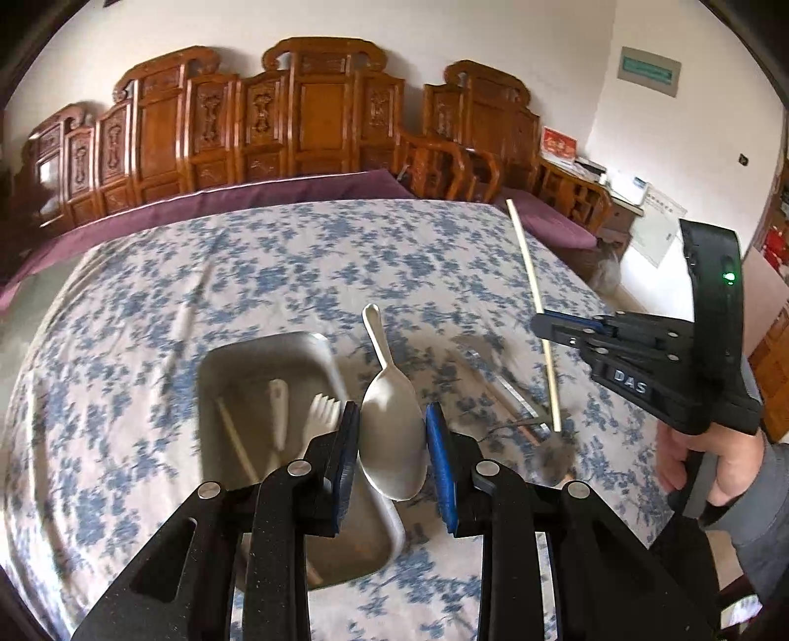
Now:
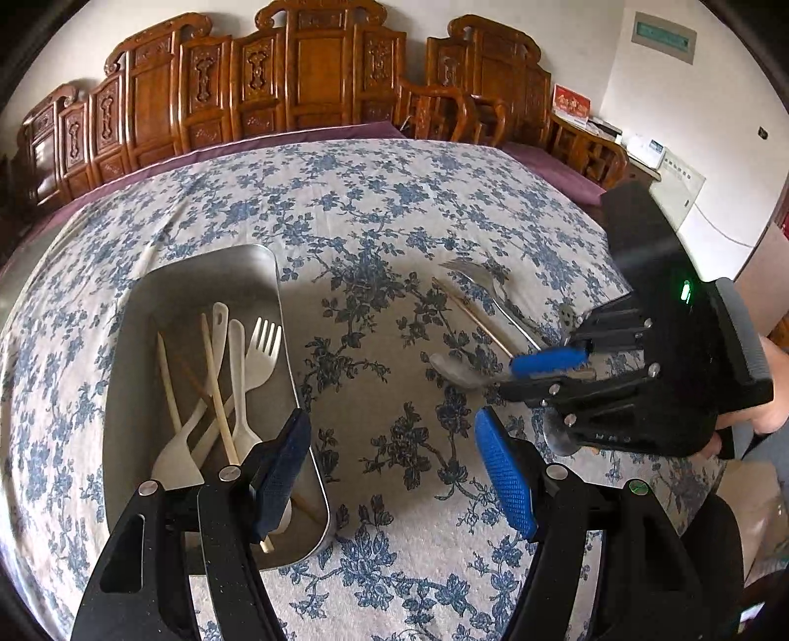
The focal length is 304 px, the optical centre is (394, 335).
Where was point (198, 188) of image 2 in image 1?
[221, 247]
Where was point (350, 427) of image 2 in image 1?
hidden
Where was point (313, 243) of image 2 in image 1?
[343, 319]
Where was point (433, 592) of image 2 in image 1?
[460, 588]
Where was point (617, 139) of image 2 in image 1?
[601, 178]
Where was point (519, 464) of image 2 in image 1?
on the gripper
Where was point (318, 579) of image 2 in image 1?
[379, 585]
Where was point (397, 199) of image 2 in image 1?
[408, 273]
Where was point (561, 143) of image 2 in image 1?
[548, 186]
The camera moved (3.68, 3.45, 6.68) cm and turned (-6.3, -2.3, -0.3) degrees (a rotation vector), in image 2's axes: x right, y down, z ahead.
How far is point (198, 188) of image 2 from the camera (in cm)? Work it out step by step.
Same point in image 1: (221, 247)
Lens distortion: too large to triangulate
Depth by eye ≈ 37.2 cm
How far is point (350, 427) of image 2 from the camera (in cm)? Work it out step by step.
Same point in image 1: hidden, so can't triangulate
Depth by eye ≈ 18.3 cm
